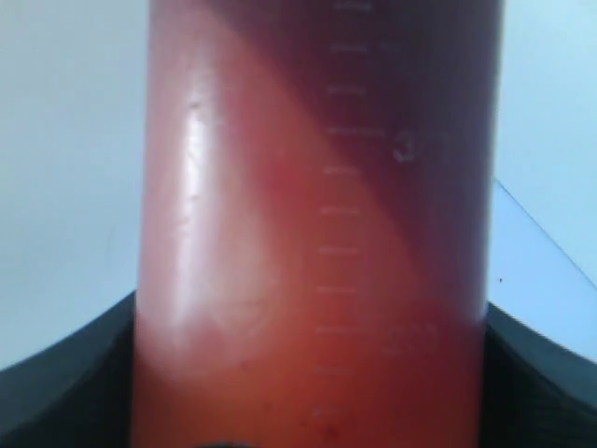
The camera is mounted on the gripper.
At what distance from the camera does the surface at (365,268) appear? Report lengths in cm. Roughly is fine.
Approximately 7 centimetres

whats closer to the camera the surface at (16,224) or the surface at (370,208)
The surface at (370,208)

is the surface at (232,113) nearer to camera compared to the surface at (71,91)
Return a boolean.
True

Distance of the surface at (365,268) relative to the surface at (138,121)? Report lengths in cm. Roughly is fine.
Approximately 26 centimetres

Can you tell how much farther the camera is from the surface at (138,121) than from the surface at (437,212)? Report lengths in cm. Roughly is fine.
Approximately 22 centimetres

